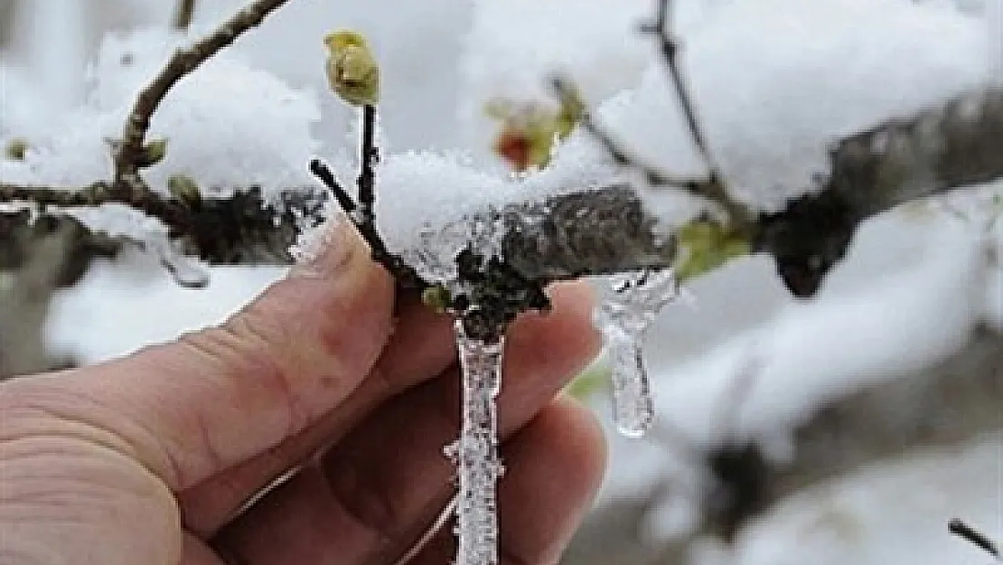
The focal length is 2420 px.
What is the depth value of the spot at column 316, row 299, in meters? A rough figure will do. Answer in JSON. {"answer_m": 0.55}
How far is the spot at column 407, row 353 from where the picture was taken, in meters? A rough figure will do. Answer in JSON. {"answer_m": 0.59}
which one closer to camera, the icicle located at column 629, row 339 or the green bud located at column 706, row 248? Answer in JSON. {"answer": "green bud"}
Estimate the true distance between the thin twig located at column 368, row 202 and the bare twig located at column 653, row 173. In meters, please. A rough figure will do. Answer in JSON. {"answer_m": 0.07}
